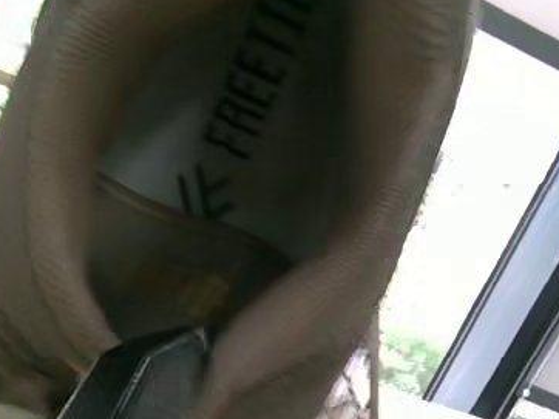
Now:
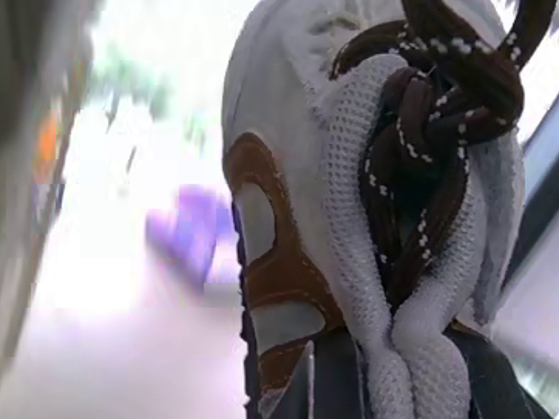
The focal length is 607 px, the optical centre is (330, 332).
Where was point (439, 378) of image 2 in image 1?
moved
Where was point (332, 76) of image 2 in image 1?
moved
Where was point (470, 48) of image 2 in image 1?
moved
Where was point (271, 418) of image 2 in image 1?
on the gripper
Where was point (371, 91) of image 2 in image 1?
moved
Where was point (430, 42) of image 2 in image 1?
moved
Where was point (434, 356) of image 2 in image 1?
moved
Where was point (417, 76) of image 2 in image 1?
moved
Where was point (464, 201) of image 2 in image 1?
moved
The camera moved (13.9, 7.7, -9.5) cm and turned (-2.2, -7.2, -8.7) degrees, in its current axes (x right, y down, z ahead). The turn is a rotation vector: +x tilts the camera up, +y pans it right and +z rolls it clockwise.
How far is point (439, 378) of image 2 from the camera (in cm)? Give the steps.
In image 1: it moved, so can't triangulate
Estimated depth ≈ 6.9 cm
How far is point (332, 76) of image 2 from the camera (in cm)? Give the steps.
In image 1: it moved, so can't triangulate
Estimated depth ≈ 8.6 cm
